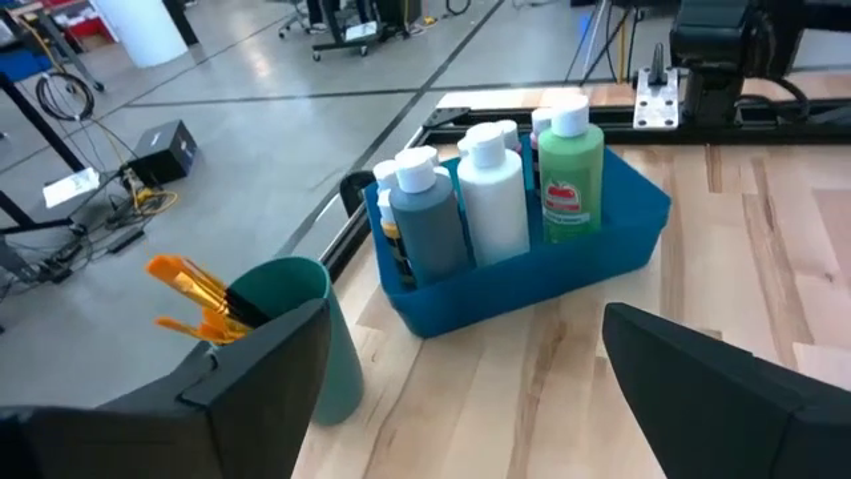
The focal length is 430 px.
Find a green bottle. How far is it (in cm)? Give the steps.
Pixel: (571, 174)
Edge pixels: (540, 175), (602, 172)
Apparent size = √((602 - 540)² + (175 - 172)²) = 62 px
Actual size ≈ 4.7 cm
Distance = focal length · actual size / apparent size = 430 · 4.7 / 62 = 32.6 cm
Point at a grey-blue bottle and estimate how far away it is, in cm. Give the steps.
Pixel: (423, 220)
Edge pixels: (407, 149), (447, 276)
Apparent size = √((447 - 407)² + (276 - 149)²) = 133 px
Actual size ≈ 10.5 cm
Distance = focal length · actual size / apparent size = 430 · 10.5 / 133 = 33.9 cm
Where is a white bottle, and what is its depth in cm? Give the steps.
Pixel: (492, 200)
Edge pixels: (482, 124), (505, 258)
Apparent size = √((505 - 482)² + (258 - 124)²) = 136 px
Actual size ≈ 11.1 cm
Distance = focal length · actual size / apparent size = 430 · 11.1 / 136 = 35.1 cm
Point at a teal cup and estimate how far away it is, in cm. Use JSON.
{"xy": [343, 378], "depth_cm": 31.9}
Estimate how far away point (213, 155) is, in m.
2.951
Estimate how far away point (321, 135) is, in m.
2.835
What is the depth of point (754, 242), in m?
0.387
